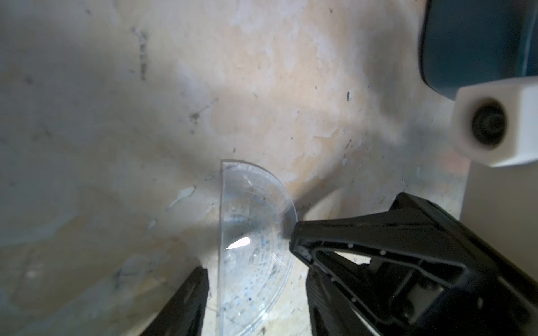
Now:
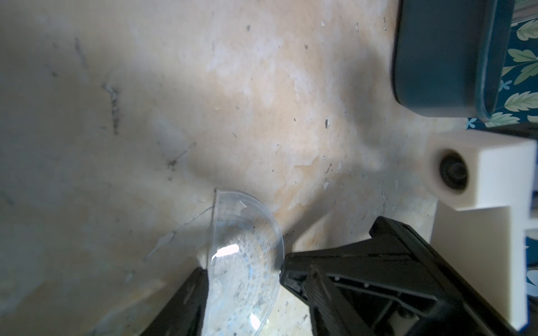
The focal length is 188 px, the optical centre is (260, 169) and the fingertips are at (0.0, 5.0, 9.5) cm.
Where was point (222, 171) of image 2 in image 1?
[241, 131]
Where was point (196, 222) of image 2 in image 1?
[215, 180]
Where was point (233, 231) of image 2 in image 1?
[248, 196]
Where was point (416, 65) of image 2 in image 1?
[445, 41]
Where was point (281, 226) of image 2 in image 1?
[297, 197]
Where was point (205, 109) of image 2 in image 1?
[227, 64]
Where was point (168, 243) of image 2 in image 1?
[188, 197]
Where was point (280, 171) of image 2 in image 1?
[299, 139]
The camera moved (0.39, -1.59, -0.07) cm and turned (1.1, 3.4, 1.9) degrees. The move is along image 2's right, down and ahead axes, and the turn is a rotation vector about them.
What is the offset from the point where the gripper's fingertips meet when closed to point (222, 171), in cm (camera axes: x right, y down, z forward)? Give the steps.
In image 1: (241, 131)
Lens distortion: small, but non-square pixels can throw off triangulation
Depth ≈ 9.1 cm
Right of the camera = (x − centre x) × depth ÷ focal length = (222 − 260) × 9.1 ÷ 188 = -1.8 cm
Down from the camera = (y − centre y) × depth ÷ focal length = (171 − 169) × 9.1 ÷ 188 = 0.1 cm
From the fingertips = (right, down, depth) − fingertips = (-1.8, 0.1, 9.1) − (0.0, 5.0, 9.5) = (-1.8, -4.9, -0.4) cm
Between the fingers? no
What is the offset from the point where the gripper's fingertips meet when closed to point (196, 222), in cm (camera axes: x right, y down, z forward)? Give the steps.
In image 1: (215, 180)
Lens distortion: small
Corrected for the turn = (215, 180) rotated by (-1.1, -3.4, -1.9) degrees = (203, 186)
Disparity in y = 186 − 222 = -36 px
Pixels from centre = 186 − 169 = 17 px
Depth = (focal length × move down − pixels from centre × move ahead) ÷ disparity = (188 × (-1.59) − 17 × (-0.07)) ÷ (-36) = (-298.92 − (-1.19)) ÷ (-36) = -297.73 ÷ (-36) = 8.3 cm
Right of the camera = (x − centre x) × depth ÷ focal length = (196 − 260) × 8.3 ÷ 188 = -2.8 cm
Down from the camera = (y − centre y) × depth ÷ focal length = (222 − 169) × 8.3 ÷ 188 = 2.3 cm
From the fingertips = (right, down, depth) − fingertips = (-2.8, 2.3, 8.3) − (0.0, 5.0, 9.5) = (-2.8, -2.7, -1.2) cm
Between the fingers? no
